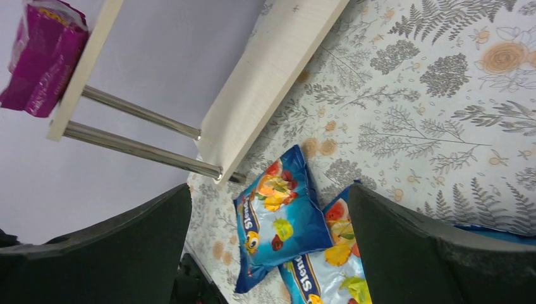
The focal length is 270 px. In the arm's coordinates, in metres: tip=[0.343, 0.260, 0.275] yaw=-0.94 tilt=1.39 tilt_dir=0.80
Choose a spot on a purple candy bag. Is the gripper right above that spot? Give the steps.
Purple candy bag: at (52, 34)
Spot straight below the gripper: (430, 239)
Offset right in the picture ≈ -0.237 m
Offset up in the picture ≈ 0.216 m
Picture right, in the arm's axes = (cos(yaw), sin(yaw)) = (cos(-0.94), sin(-0.94)) = (0.590, -0.808)
Picture up, in the arm's axes = (-sin(yaw), cos(yaw)) = (0.808, 0.590)
Move = offset right · picture right + offset up · picture up = -0.237 · (0.590, -0.808) + 0.216 · (0.808, 0.590) = (0.035, 0.319) m
Goal = tip + move = (0.343, 0.260) + (0.035, 0.319) = (0.378, 0.579) m
Length of the move = √(0.035² + 0.319²) = 0.321 m
Lined up (within 0.02 m)? 0.321 ≥ 0.02, so no
